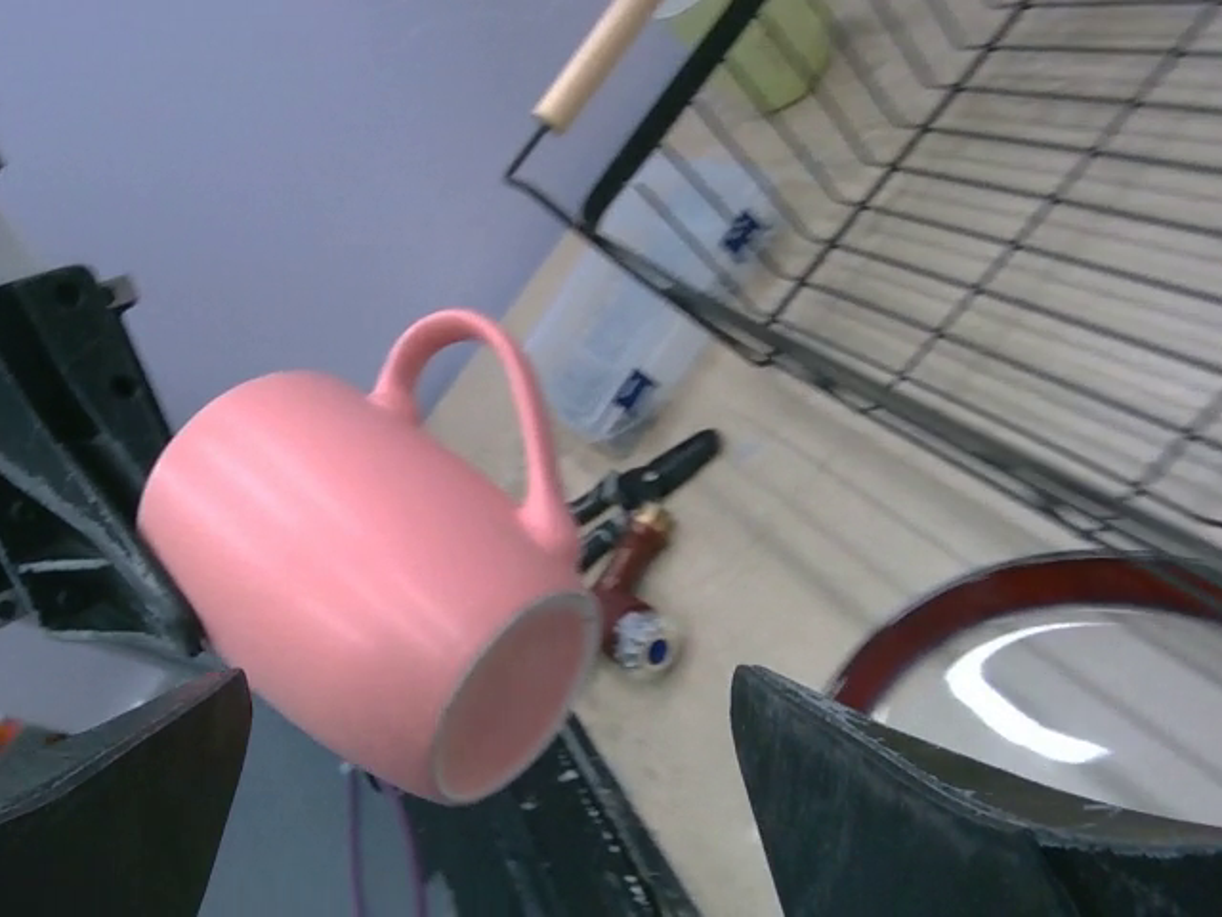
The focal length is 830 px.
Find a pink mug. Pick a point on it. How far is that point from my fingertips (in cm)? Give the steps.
Where the fingertips would meet: pixel (482, 674), depth: about 14.6 cm
Pink mug: pixel (382, 583), depth: about 17.5 cm
Forward = object depth - fingertip depth = 17.5 - 14.6 = 2.9 cm
Right of the fingertips: about -2.1 cm
Down from the fingertips: about -1.2 cm
Total distance = sqrt(forward^2 + right^2 + down^2) = sqrt(2.9^2 + (-2.1)^2 + (-1.2)^2) = 3.8 cm
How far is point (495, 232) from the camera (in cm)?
74.7
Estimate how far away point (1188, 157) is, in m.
0.361
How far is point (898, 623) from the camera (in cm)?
33.2
